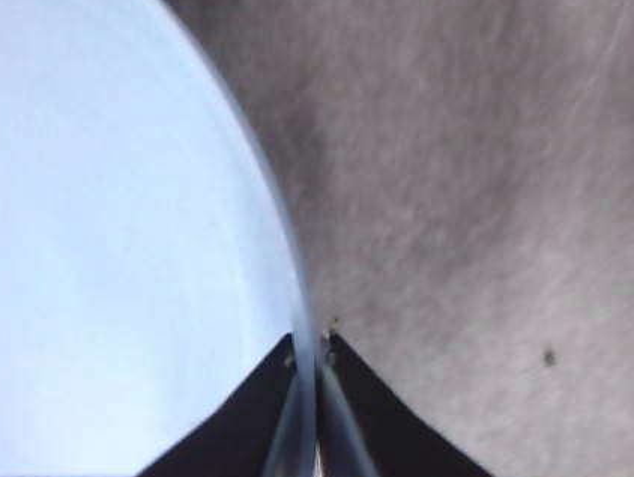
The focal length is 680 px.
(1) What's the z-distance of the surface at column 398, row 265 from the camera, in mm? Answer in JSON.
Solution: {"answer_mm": 227}
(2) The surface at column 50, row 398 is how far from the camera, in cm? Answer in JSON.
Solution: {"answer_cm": 19.7}
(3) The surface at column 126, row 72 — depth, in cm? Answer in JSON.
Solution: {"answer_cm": 14.8}
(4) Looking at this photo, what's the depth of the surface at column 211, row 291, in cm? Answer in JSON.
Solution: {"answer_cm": 15.9}
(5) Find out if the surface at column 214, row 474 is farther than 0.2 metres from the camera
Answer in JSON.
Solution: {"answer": false}
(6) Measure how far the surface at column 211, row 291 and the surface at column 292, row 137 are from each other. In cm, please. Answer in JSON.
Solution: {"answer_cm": 9.7}
